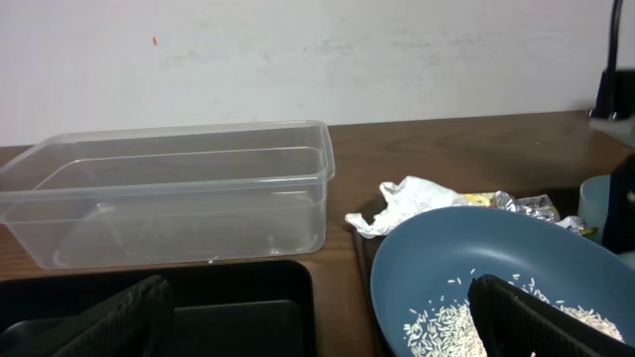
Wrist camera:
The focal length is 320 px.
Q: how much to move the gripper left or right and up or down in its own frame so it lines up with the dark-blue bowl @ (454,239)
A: right by 130 millimetres and down by 117 millimetres
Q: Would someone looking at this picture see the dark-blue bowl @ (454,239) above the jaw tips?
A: yes
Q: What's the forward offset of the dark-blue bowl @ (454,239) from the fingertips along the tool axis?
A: about 183 millimetres
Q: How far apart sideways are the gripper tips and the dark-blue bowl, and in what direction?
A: right by 130 millimetres
